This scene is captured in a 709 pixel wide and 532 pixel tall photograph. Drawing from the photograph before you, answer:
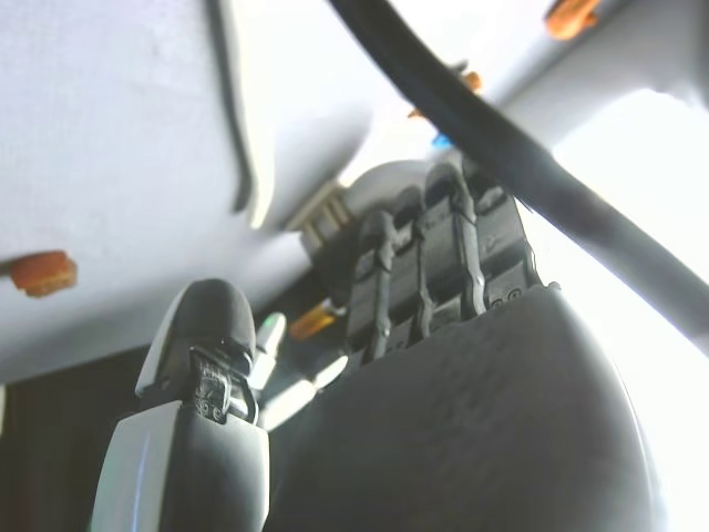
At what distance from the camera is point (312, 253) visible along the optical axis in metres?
0.496

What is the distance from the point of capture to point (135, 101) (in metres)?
0.216

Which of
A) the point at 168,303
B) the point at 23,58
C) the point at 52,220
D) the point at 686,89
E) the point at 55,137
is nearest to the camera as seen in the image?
the point at 23,58

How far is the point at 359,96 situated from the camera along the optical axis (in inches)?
12.08

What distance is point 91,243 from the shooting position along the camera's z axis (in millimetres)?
325

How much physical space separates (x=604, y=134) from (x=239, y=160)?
418 mm

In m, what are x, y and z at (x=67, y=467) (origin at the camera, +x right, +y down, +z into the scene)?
(-0.594, 0.369, 0.676)

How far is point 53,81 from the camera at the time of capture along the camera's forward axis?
18.2cm

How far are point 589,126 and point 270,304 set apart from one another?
2.376ft

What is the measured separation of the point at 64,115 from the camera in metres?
0.202

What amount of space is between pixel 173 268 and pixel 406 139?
330 mm

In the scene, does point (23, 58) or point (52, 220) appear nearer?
point (23, 58)

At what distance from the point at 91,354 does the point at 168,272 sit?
30.1 centimetres

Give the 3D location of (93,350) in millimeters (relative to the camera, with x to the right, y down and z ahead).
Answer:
(-473, 126, 598)

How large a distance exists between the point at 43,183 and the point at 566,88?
0.509m

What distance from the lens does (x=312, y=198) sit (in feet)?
1.460

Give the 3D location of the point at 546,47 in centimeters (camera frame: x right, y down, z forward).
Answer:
(18.0, -24.0, 37.4)

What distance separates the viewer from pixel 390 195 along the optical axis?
1.384 feet

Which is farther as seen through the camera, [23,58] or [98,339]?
[98,339]

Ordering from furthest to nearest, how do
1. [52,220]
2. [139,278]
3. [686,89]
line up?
1. [139,278]
2. [686,89]
3. [52,220]

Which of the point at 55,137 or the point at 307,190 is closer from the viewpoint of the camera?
the point at 55,137

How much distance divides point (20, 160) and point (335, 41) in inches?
8.28

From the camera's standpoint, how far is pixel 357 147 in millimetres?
386
